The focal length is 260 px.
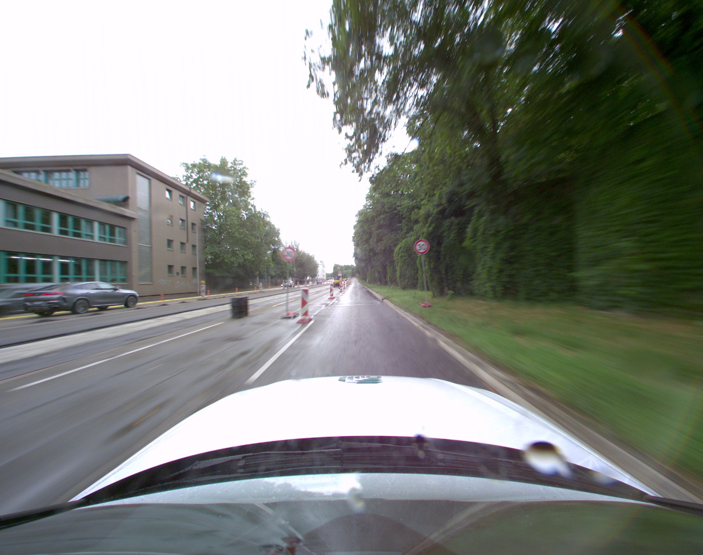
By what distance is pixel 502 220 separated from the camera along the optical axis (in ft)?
31.4

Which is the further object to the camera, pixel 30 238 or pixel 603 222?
pixel 30 238

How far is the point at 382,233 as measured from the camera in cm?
3614

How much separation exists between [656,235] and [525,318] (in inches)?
113

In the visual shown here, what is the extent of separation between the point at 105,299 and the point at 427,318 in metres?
17.6

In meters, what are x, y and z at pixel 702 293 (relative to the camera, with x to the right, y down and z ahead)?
(6.36, 0.31, 4.83)

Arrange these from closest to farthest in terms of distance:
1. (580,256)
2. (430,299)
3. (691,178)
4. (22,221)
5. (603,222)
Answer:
(691,178) → (603,222) → (580,256) → (430,299) → (22,221)

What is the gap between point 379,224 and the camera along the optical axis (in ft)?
122

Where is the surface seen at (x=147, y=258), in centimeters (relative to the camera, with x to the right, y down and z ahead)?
(-2695, -220, 3391)

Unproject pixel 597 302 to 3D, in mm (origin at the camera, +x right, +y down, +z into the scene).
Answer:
(6026, 643, 6565)

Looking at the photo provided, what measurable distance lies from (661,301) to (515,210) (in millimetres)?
5094

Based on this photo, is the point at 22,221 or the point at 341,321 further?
the point at 22,221

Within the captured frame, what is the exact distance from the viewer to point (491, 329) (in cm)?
602

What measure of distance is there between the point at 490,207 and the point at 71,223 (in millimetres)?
35437

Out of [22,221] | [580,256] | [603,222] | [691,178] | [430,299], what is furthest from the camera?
[22,221]

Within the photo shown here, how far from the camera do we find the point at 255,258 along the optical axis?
53417 mm

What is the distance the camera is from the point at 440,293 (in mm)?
15182

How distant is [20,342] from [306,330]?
7.58m

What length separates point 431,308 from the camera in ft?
33.9

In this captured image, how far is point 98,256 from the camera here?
89.3 ft

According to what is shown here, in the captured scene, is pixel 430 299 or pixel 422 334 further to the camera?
pixel 430 299

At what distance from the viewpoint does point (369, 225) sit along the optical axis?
4116cm

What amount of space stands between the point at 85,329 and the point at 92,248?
2539 cm
